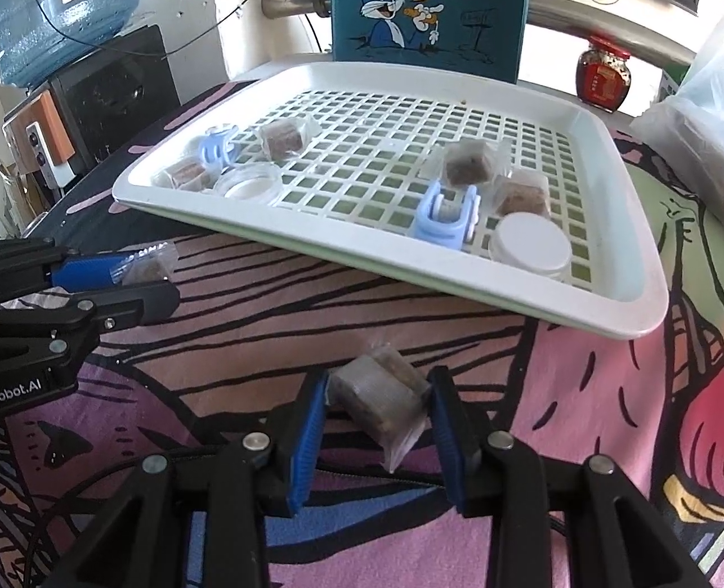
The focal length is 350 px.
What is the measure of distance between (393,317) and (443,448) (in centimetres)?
7.0

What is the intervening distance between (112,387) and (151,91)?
0.482m

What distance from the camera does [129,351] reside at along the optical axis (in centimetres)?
14.0

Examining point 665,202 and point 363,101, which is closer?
point 665,202

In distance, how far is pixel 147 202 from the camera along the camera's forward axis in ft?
0.506

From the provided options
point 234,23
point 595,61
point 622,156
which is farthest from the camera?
point 234,23

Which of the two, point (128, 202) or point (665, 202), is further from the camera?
point (665, 202)

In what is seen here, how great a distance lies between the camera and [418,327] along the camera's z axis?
0.143 m

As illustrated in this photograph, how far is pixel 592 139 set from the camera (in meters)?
0.202

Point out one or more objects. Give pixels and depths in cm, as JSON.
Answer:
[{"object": "white-lidded round jar", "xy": [531, 247], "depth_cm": 13.7}]

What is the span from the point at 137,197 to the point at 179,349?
0.092 m

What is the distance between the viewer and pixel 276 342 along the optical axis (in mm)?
142

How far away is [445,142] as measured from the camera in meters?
0.222

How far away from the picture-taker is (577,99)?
35.8 centimetres

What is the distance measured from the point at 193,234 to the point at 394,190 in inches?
4.82

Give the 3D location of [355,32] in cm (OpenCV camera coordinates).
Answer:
(-1.3, -35.0, 36.7)

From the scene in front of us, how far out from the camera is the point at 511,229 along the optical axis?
0.471 feet

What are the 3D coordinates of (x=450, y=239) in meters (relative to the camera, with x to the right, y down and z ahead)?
(0.036, -0.022, 0.138)
